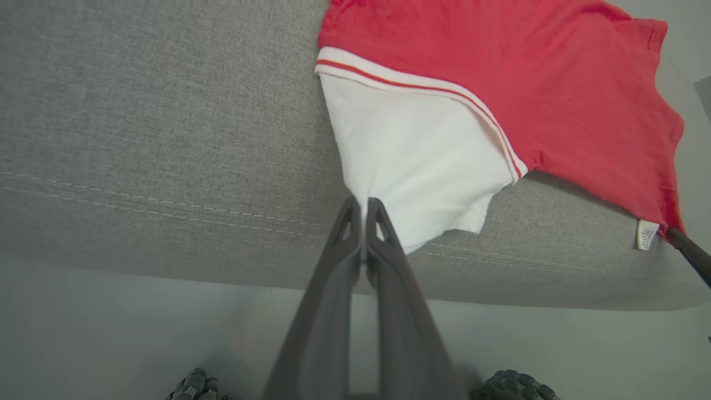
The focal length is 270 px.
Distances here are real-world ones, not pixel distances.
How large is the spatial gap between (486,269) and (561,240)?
0.271 feet

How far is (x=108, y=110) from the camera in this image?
5.19 inches

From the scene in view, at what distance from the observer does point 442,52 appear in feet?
0.638

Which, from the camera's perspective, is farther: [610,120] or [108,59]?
[610,120]

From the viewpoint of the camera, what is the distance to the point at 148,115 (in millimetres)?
137

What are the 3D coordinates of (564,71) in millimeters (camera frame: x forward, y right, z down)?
(245, 194, -113)

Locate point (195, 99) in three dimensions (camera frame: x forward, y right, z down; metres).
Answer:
(0.145, -0.087, -0.051)

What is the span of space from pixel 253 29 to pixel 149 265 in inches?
5.83

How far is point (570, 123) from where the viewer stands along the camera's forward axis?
0.238 m

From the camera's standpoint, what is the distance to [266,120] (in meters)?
0.157

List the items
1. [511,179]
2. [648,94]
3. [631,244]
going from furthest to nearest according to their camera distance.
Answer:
[648,94] > [631,244] > [511,179]

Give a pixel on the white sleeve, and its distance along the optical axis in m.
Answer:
(417, 156), 0.150 m

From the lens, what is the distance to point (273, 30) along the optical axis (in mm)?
163

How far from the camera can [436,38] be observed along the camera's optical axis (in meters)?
0.194

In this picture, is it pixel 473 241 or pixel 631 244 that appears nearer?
pixel 473 241

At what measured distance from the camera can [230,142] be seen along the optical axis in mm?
149

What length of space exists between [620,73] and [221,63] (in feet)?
1.317

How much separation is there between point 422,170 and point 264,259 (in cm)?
10.5
